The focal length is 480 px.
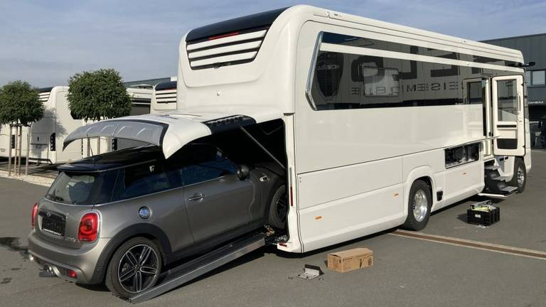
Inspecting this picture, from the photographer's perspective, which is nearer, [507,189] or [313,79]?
[313,79]

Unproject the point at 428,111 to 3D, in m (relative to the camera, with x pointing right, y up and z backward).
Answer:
(2.63, 0.70, -8.11)

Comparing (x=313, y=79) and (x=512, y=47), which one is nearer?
(x=313, y=79)

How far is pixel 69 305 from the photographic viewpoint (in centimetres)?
507

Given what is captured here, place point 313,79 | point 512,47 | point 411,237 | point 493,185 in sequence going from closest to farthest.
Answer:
point 313,79 → point 411,237 → point 493,185 → point 512,47

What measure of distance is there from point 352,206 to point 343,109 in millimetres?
1340

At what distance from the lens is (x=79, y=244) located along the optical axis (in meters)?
4.93

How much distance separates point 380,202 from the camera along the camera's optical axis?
7090 mm

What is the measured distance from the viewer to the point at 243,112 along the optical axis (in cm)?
588

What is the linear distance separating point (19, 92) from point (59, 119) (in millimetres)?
1578

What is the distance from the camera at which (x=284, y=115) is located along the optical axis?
19.4 ft

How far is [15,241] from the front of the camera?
8039 mm

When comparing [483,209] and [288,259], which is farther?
[483,209]

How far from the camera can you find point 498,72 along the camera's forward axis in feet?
34.9

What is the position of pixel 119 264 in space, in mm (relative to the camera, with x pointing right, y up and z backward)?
(-1589, -1147, -4969)

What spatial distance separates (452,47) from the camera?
8906 millimetres

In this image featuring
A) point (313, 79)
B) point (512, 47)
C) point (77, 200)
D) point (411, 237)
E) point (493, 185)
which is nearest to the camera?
point (77, 200)

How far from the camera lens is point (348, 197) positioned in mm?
6570

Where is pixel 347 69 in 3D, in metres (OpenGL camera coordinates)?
(1.02, 1.16, -6.57)

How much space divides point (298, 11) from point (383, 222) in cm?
333

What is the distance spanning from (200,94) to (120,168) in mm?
2236

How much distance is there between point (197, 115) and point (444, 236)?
4419 millimetres

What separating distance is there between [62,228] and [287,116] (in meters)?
2.85
